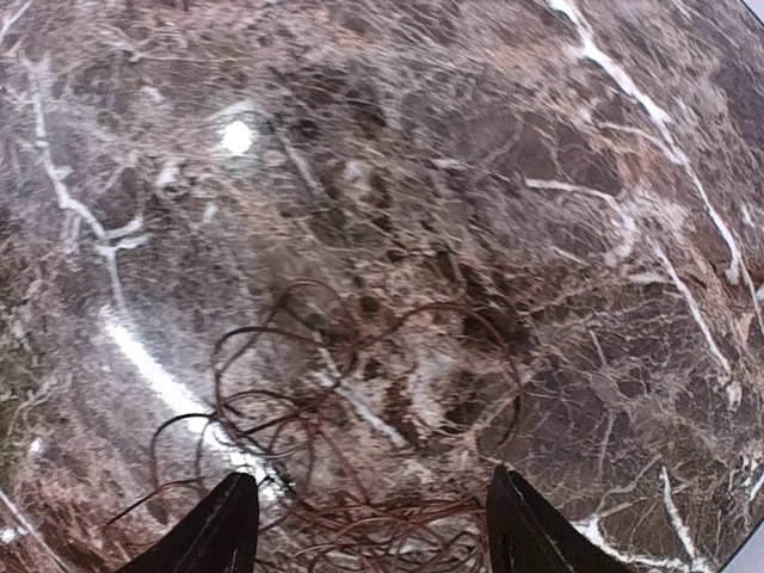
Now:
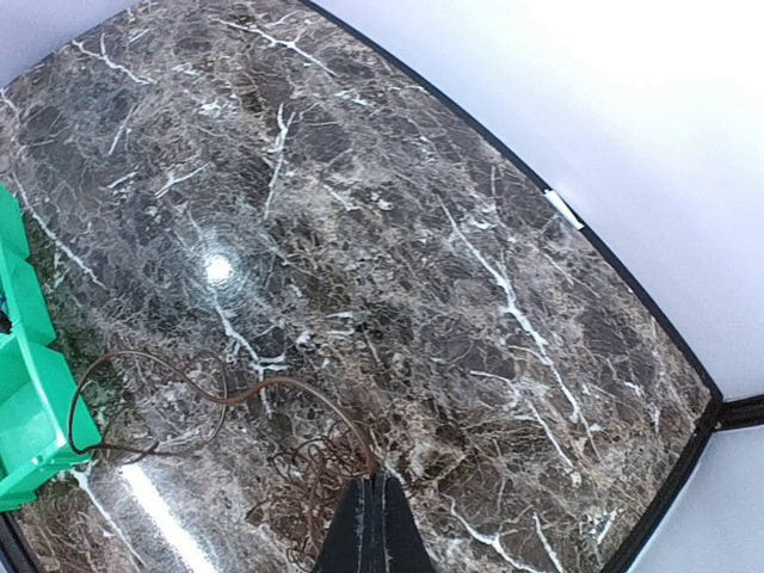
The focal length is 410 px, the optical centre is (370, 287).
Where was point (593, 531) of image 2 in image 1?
[748, 482]
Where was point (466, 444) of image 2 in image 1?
[532, 349]
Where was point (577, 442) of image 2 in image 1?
[738, 323]
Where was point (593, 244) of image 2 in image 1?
out of view
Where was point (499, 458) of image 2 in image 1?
[603, 372]
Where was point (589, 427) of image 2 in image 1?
[755, 293]
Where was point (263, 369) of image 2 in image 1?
[113, 251]
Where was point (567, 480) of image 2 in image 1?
[721, 399]
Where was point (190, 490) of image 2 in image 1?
[72, 470]
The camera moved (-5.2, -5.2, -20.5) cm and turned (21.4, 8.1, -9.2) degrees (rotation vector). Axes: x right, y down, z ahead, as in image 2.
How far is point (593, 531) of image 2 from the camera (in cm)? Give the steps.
Match in image 1: (748, 482)
Lens distortion: too large to triangulate
Estimated depth ~ 32.2 cm
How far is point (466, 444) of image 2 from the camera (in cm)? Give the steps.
Match in image 1: (532, 349)
Lens distortion: too large to triangulate
Estimated depth ~ 34.8 cm
